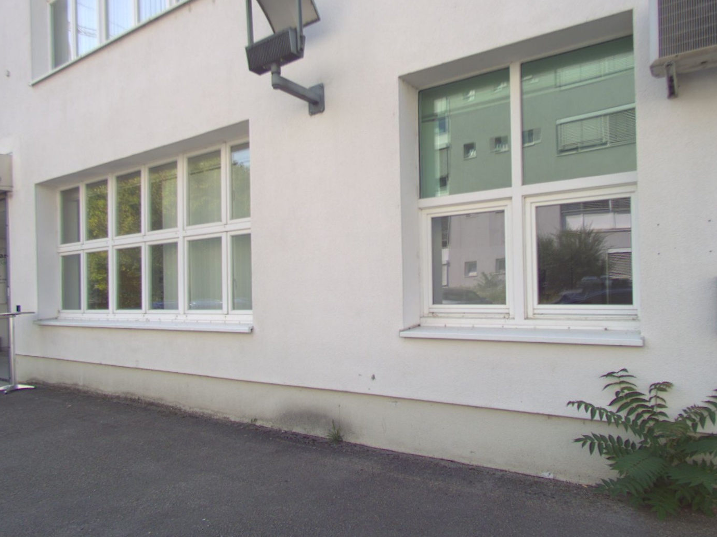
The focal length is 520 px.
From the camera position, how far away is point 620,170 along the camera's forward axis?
3.70m

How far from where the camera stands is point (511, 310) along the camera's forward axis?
416 centimetres

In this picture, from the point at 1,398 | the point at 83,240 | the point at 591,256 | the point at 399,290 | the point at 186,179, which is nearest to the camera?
the point at 591,256

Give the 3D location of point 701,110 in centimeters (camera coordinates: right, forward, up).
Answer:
(206, 320, 92)

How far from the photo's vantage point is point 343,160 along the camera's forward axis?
4656mm

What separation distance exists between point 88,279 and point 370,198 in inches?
211

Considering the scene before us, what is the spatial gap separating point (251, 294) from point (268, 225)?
0.71 metres

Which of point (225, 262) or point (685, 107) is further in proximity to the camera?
point (225, 262)

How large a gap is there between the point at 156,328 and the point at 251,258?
4.49 ft

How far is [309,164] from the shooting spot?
486cm

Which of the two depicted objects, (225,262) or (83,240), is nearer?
(225,262)

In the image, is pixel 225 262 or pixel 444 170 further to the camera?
pixel 225 262

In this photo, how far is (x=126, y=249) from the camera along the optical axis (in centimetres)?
724

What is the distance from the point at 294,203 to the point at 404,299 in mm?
1489

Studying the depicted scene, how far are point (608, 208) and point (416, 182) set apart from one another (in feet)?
4.98

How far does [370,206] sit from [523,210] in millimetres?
1245

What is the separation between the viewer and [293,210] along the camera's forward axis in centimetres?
496

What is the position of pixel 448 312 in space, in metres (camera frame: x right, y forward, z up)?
(0.78, 4.48, -0.37)

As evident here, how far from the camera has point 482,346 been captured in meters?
3.91

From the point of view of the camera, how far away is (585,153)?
3.86m

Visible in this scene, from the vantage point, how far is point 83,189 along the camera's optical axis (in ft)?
25.7

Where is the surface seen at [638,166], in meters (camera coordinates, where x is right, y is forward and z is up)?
(1.94, 3.66, 0.68)

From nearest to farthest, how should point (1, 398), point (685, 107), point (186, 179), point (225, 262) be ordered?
point (685, 107) → point (225, 262) → point (186, 179) → point (1, 398)
